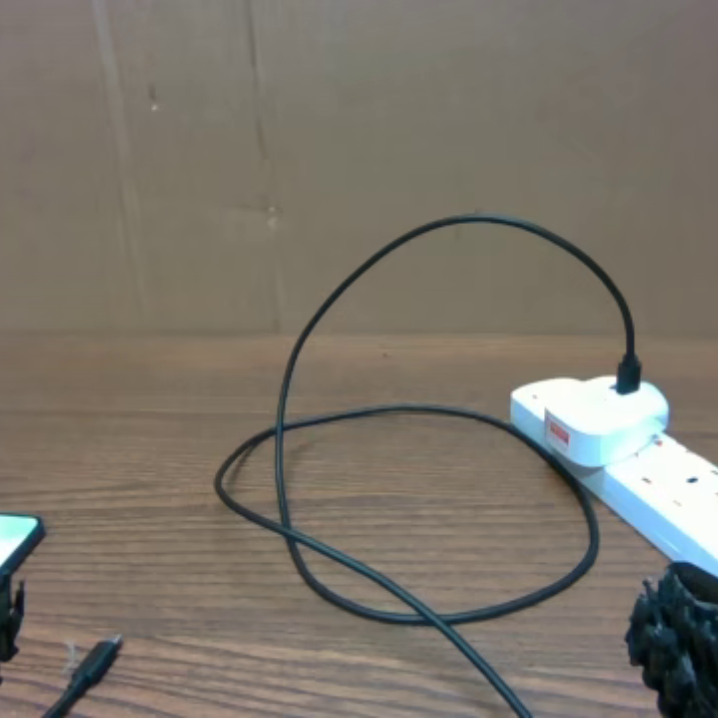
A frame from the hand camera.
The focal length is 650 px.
- end effector approach offset of the socket at [667, 469]: 23.3 centimetres
- the socket at [667, 469] left/right of gripper: Right
